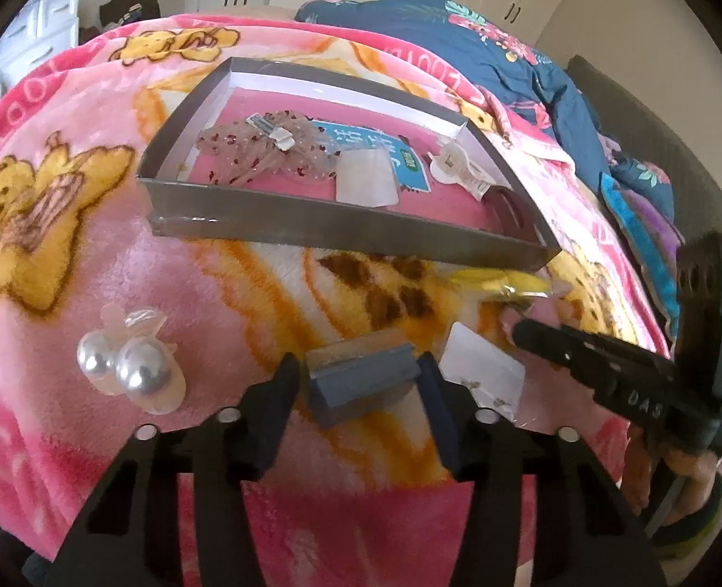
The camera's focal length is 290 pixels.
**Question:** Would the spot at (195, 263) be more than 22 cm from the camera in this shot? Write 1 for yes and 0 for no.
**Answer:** 0

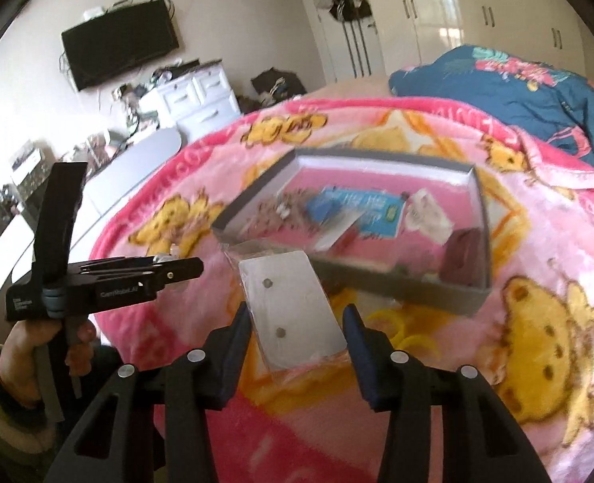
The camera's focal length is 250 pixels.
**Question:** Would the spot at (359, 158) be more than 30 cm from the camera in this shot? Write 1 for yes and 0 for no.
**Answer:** 1

